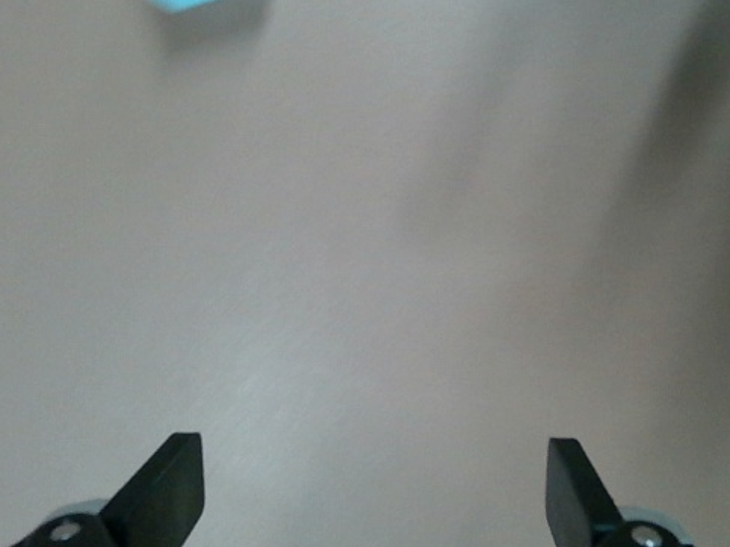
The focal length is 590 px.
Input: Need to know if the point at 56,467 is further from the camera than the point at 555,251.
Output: Yep.
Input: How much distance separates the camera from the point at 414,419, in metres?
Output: 0.356
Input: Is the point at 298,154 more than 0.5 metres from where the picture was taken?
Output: Nope.
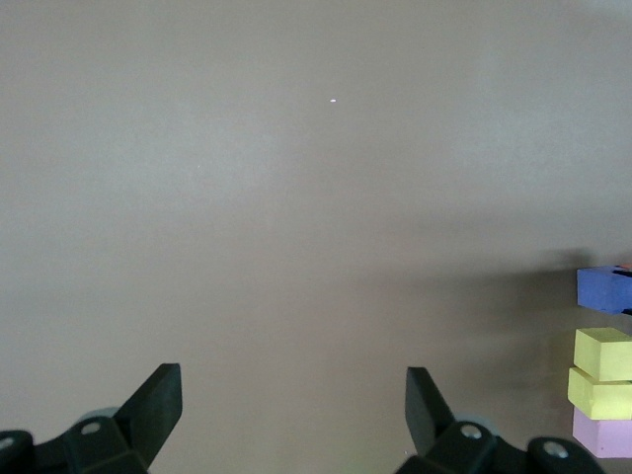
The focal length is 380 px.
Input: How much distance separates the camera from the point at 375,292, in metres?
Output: 0.633
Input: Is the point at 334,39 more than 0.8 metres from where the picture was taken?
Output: Nope.
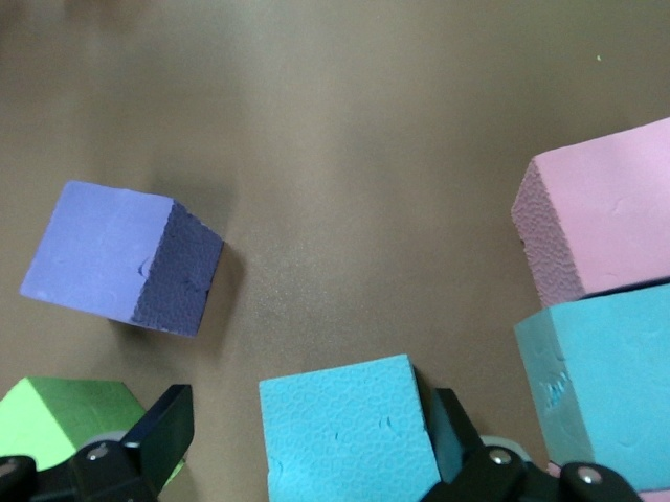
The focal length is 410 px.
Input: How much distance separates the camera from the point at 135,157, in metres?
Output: 0.266
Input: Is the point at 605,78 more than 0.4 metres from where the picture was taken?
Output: Nope.
